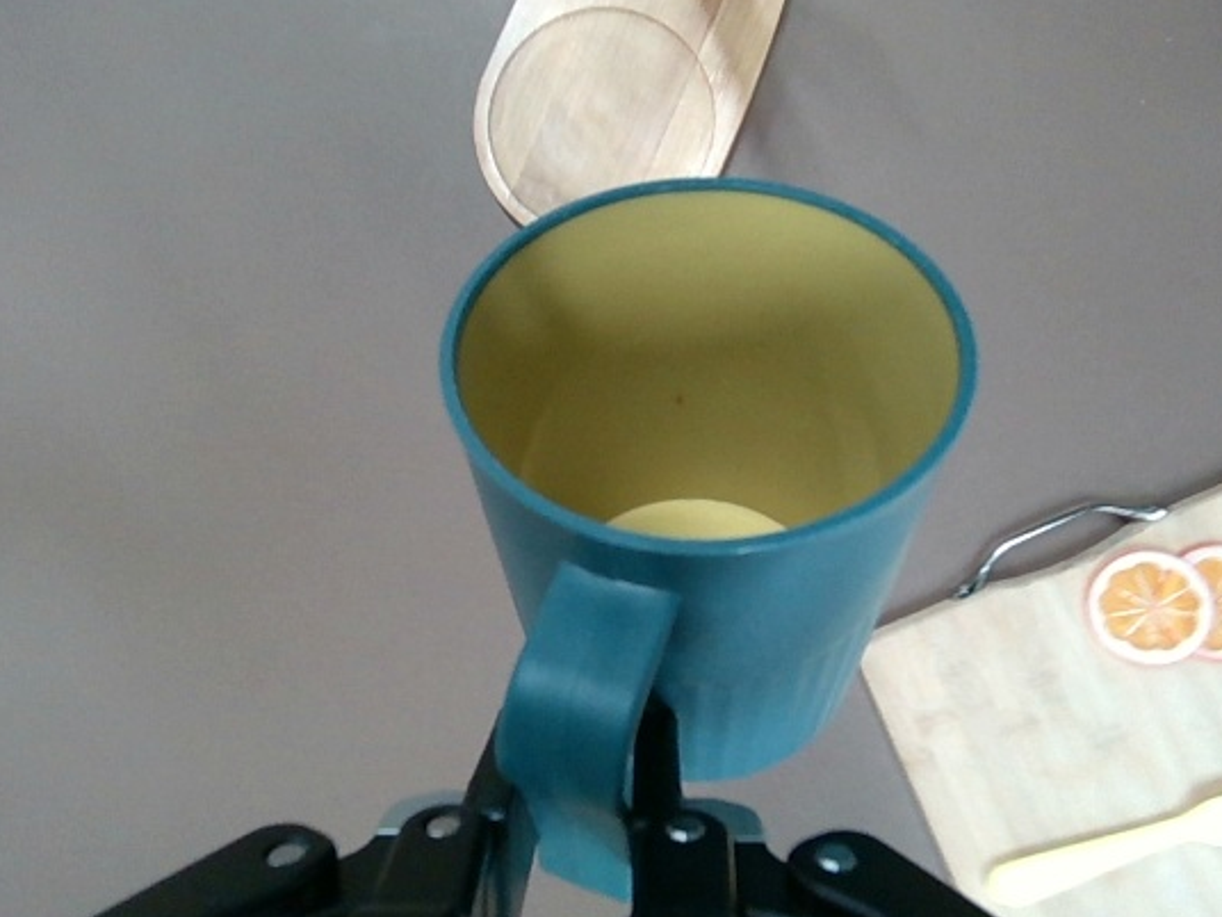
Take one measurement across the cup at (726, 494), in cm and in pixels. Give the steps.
Physical size ≈ 11.3 cm
Opposite edges: (681, 181), (765, 765)
Apparent size = √((765 − 681)² + (765 − 181)²) = 590 px
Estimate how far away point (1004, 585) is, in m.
0.46
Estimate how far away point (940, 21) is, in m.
0.46
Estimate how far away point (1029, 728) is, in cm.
45.5
